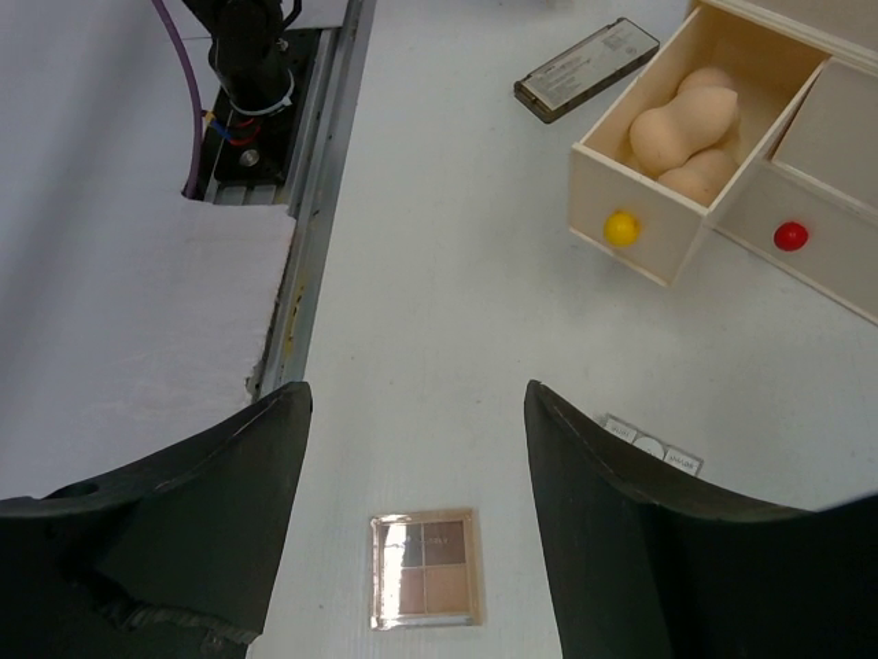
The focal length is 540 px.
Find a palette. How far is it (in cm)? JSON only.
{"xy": [425, 559], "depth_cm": 33.9}
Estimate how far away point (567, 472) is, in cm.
10.6
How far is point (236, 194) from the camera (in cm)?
49.9
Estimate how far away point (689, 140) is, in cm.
29.1
